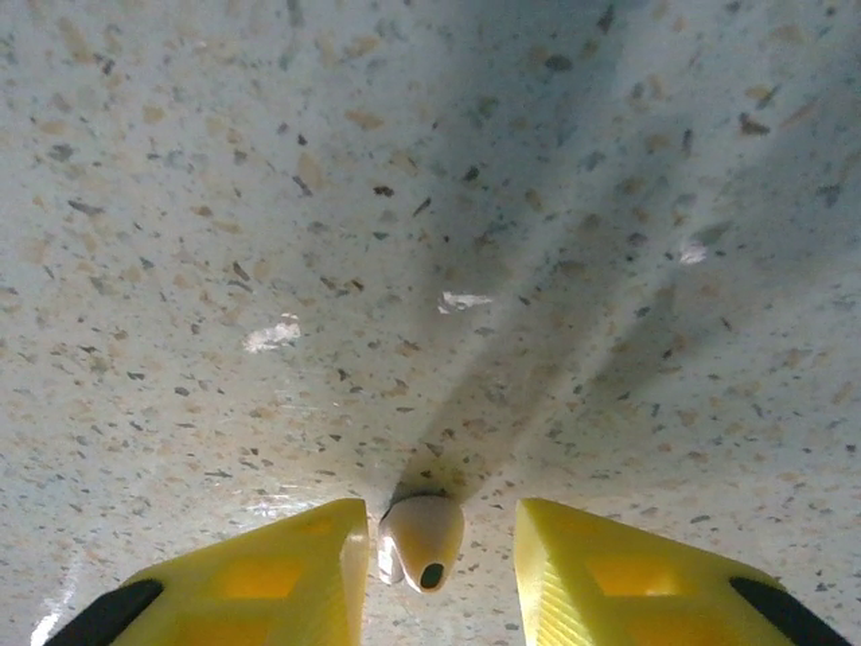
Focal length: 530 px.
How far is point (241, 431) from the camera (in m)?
0.094
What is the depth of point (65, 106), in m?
0.061
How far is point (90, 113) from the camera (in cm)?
6.1
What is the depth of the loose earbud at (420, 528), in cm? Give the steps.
True size ≈ 1.6 cm
Opposite edges: (407, 583), (430, 493)
Size in pixels = √((430 - 407)² + (583 - 493)²) = 93 px
Depth = focal length × true size / size in pixels = 530 × 1.6 / 93 = 9.1 cm
